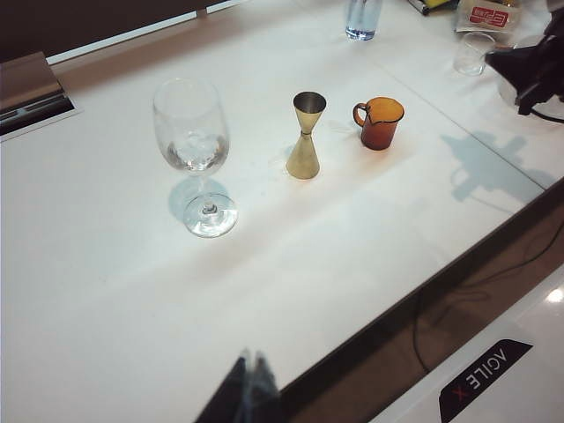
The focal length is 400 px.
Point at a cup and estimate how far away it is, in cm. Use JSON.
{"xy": [384, 112], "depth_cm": 61.7}
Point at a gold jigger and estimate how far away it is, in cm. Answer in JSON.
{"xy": [302, 165], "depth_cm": 59.0}
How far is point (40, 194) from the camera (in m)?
0.571
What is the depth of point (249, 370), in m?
0.443
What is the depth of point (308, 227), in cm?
55.5
